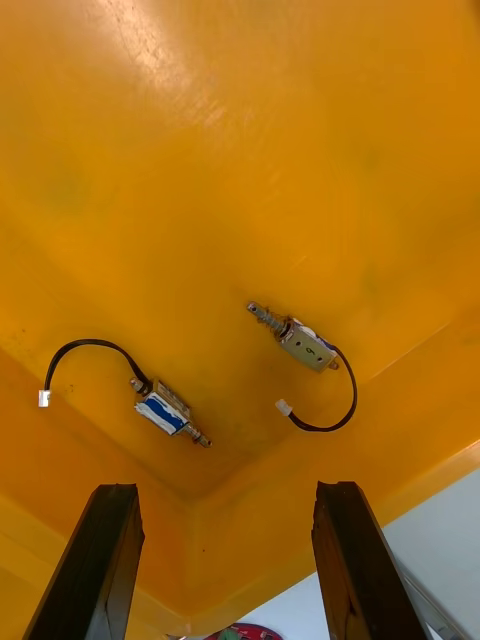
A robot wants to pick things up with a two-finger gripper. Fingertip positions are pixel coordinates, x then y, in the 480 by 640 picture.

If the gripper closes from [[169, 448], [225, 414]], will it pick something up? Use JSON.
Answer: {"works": true}

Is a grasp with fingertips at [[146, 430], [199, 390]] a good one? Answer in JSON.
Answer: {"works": true}

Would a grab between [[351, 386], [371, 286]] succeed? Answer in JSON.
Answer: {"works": false, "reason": "misses"}

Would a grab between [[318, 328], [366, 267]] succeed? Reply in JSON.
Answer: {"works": false, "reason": "finger_hits_object"}

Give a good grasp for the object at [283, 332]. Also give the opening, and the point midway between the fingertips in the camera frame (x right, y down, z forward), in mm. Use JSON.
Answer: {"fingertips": [[276, 363], [321, 307]], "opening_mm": 38, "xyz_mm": [36, 14, 208]}

